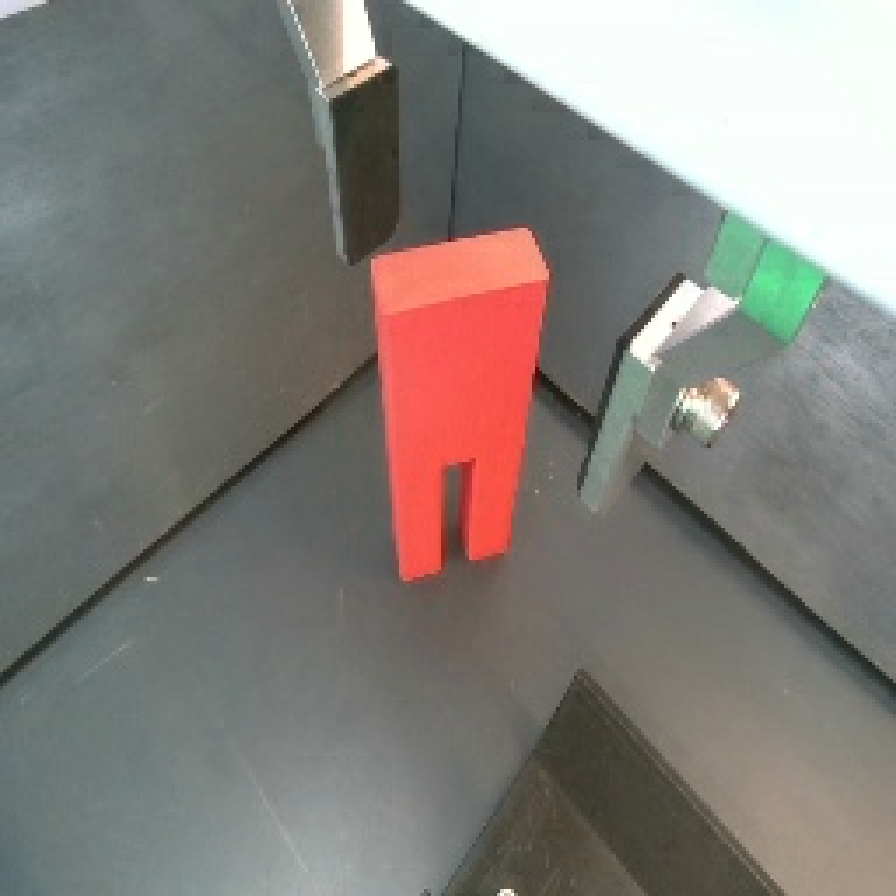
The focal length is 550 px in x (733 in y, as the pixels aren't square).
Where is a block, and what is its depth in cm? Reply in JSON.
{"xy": [460, 323], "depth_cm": 20.3}
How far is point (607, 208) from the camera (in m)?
0.353
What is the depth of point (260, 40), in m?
0.333
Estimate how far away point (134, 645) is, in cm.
29.3
